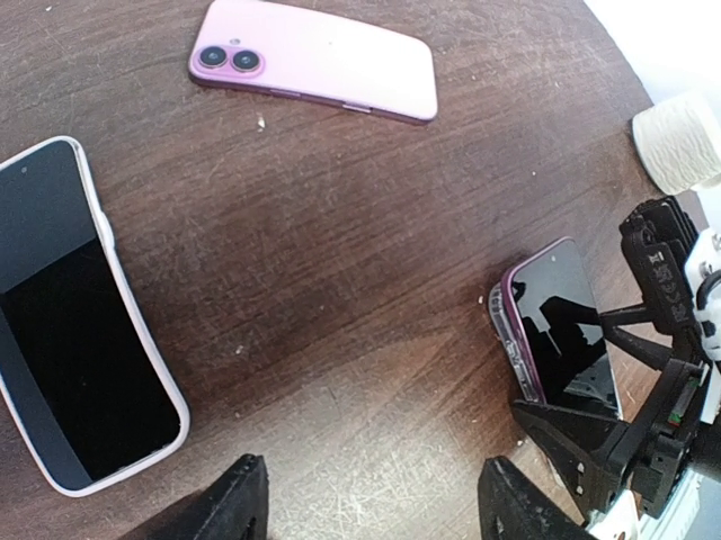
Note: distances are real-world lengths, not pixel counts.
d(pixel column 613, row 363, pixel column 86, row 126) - 372 millimetres.
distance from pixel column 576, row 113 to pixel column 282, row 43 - 259 millimetres.
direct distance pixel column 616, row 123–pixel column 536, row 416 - 324 millimetres.
